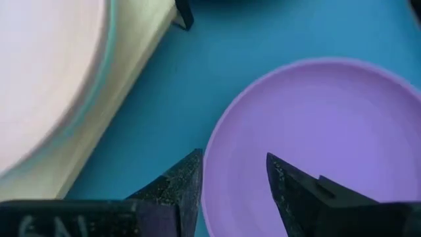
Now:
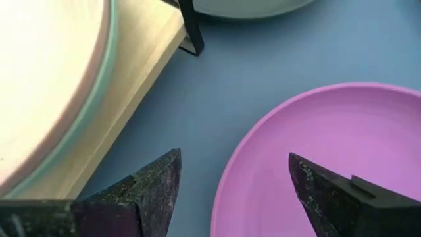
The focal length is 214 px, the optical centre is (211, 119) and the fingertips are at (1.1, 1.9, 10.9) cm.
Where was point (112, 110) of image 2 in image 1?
[113, 85]
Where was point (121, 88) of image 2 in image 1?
[120, 63]
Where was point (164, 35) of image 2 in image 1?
[157, 14]
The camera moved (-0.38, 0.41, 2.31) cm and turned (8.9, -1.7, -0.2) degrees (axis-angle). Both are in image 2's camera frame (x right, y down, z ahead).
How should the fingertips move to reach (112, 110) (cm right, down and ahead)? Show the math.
Same point in image 1: (113, 85)
Lens distortion: small, but the shift is too small to rely on once the turn is undone
Estimated depth ≈ 12.5 cm
Right of the camera = (x - centre x) · depth / focal length = (112 - 211) · 12.5 / 214 = -5.8 cm
Down from the camera = (y - centre y) · depth / focal length = (110 - 119) · 12.5 / 214 = -0.5 cm
Offset = (right, down, depth) - fingertips = (-5.8, -0.5, 12.5) - (1.1, 1.9, 10.9) = (-6.9, -2.4, 1.6) cm
Between the fingers? no
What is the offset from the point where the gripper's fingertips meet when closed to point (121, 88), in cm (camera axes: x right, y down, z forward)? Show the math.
Same point in image 1: (120, 63)
Lens distortion: small
Corrected for the turn = (120, 63) rotated by (-8.9, 1.7, 0.2) degrees = (130, 98)
Parallax in y = 98 - 88 = 10 px
Pixels from centre = 98 - 119 = -21 px
Depth = (focal length · move down - pixels from centre · move ahead) / parallax = (214 · 0.41 - (-21) · 2.31) / 10 = (87.74 - (-48.51)) / 10 = 136.25 / 10 = 13.6 cm
Right of the camera = (x - centre x) · depth / focal length = (121 - 211) · 13.6 / 214 = -5.7 cm
Down from the camera = (y - centre y) · depth / focal length = (88 - 119) · 13.6 / 214 = -2.0 cm
Offset = (right, down, depth) - fingertips = (-5.7, -2.0, 13.6) - (1.1, 1.9, 10.9) = (-6.8, -3.9, 2.7) cm
Between the fingers? no
